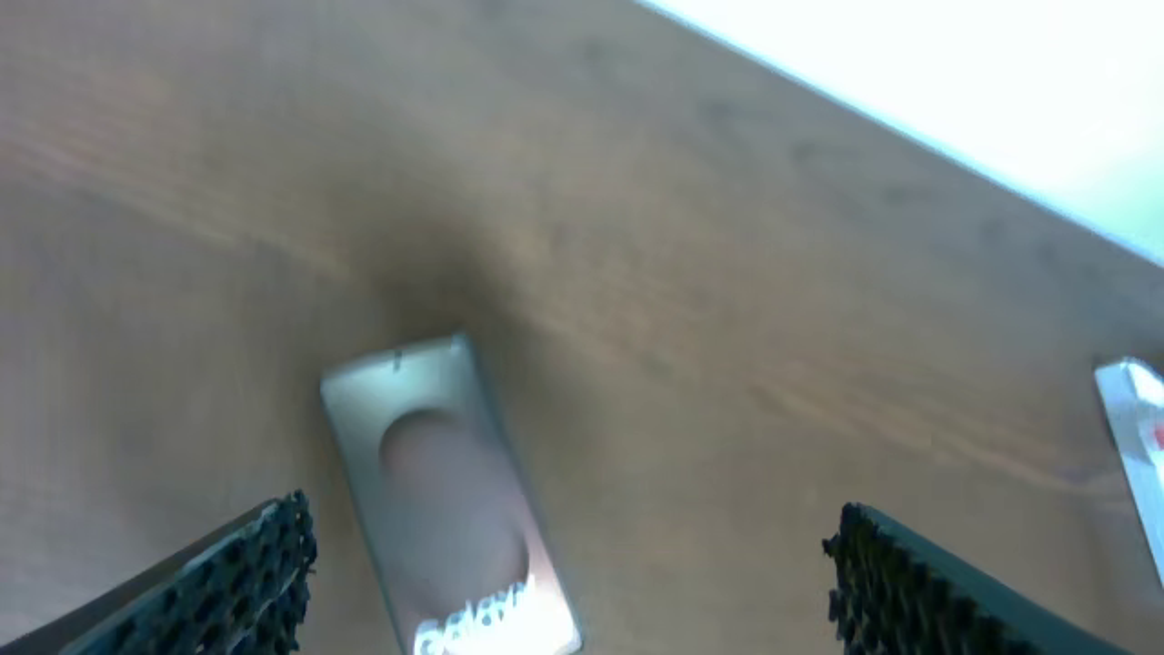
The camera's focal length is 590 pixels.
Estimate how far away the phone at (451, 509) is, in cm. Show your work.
Actual span: about 7.4 cm
Edge pixels: (367, 538), (524, 486)
Span in pixels = sqrt((524 - 367)^2 + (538 - 486)^2) = 165 px
Distance = focal length * actual span / span in pixels = 590 * 7.4 / 165 = 26.5 cm
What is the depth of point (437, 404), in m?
0.290
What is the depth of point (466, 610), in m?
0.259
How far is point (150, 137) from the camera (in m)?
0.295
